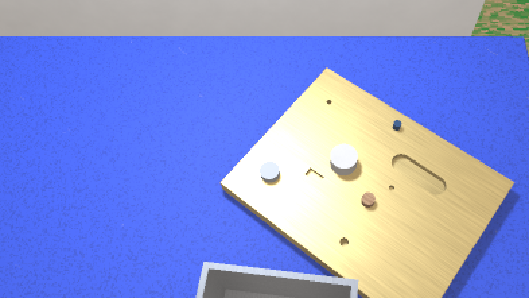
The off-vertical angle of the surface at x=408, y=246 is 90 degrees.
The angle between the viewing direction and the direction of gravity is 28 degrees.
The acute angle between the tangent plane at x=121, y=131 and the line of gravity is 90 degrees.
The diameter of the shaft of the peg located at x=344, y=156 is 1 inch.
